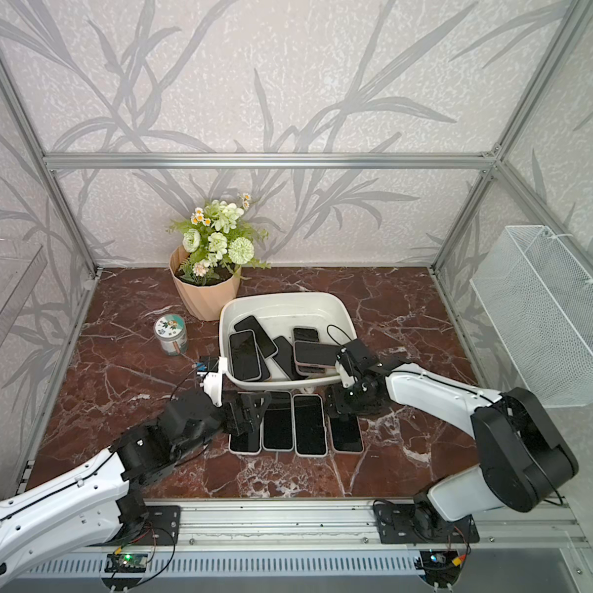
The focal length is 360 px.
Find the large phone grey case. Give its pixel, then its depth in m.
(248, 367), 0.949 m
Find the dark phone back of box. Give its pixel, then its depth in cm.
(250, 325), 105.7 cm
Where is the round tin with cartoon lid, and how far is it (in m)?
(170, 327), 0.972 m
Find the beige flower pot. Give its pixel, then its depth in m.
(206, 303), 0.986 m
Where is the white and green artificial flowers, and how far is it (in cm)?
(218, 245), 85.7 cm
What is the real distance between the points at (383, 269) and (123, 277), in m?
0.869
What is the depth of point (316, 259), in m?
1.258
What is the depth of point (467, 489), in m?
0.557
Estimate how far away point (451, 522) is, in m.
0.620
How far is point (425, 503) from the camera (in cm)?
66.3
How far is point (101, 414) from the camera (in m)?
0.908
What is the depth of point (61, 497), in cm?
47.9
